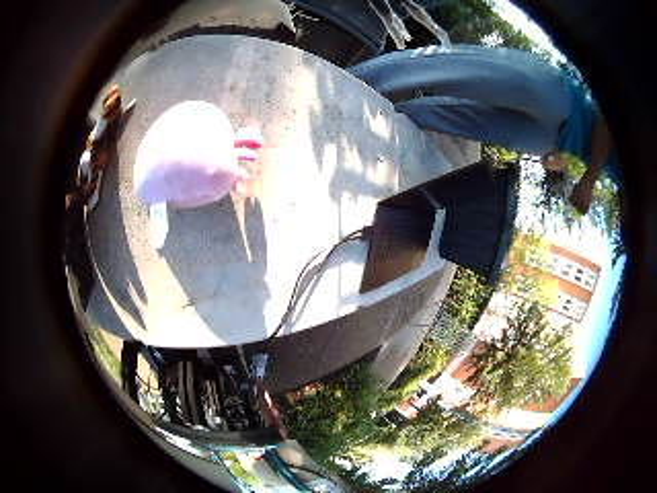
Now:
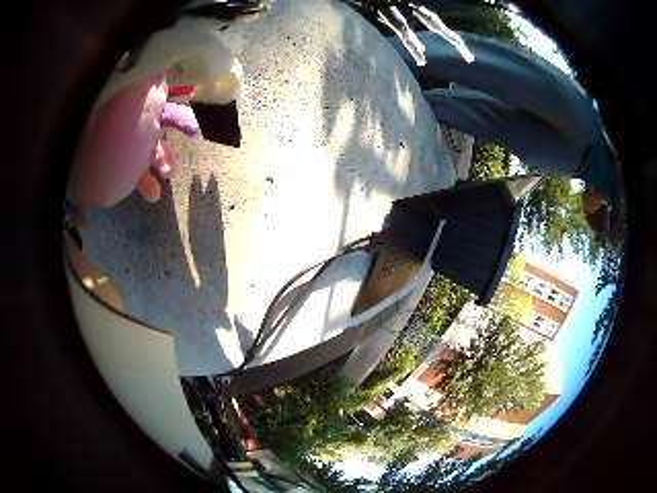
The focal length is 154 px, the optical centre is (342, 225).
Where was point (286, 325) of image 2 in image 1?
[309, 297]
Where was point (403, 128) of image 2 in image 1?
[379, 146]
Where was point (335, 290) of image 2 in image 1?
[343, 271]
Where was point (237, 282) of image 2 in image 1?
[277, 262]
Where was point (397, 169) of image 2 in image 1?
[378, 179]
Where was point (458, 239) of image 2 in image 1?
[460, 226]
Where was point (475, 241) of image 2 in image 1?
[475, 226]
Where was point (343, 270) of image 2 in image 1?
[347, 255]
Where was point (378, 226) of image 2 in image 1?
[369, 221]
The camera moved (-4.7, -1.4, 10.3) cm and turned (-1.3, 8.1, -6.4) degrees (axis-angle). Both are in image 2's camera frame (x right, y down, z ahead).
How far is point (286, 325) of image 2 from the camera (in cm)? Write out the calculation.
Same point in image 1: (309, 297)
Lens distortion: too large to triangulate
Depth by eye ≈ 19.6 cm
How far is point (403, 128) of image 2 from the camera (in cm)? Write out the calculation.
Same point in image 1: (379, 146)
Lens distortion: too large to triangulate
Depth by eye ≈ 22.4 cm
